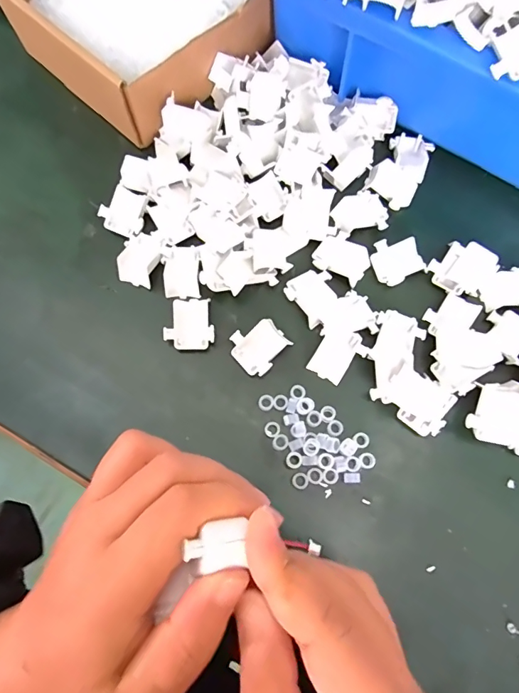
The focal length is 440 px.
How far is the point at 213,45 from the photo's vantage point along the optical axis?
292mm

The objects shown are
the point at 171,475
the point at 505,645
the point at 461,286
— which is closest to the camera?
the point at 171,475

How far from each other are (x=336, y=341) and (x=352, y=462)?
71mm

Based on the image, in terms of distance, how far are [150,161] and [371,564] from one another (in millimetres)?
281

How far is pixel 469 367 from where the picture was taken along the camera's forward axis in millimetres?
258

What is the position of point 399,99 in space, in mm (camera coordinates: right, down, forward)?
(94, -165, 295)

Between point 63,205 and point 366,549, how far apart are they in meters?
0.283

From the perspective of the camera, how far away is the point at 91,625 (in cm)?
15.5

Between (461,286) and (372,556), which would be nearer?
(372,556)

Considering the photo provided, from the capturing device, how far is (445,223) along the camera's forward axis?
0.973 ft

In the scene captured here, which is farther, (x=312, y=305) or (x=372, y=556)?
(x=312, y=305)

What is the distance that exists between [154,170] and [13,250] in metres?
0.105

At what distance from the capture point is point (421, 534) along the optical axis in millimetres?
242

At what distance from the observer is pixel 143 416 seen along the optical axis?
26.1 centimetres

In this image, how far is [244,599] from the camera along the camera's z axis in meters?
0.166

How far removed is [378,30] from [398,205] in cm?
9.9

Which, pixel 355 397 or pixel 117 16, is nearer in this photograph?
pixel 355 397

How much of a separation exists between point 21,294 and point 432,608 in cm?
29.8

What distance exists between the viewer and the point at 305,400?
25.7 cm

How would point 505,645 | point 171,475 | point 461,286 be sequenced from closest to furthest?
1. point 171,475
2. point 505,645
3. point 461,286

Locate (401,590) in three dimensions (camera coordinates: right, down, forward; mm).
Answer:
(75, 129, 232)

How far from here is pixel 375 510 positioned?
245mm

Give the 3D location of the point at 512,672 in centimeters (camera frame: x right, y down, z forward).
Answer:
(12.9, 16.5, 22.3)
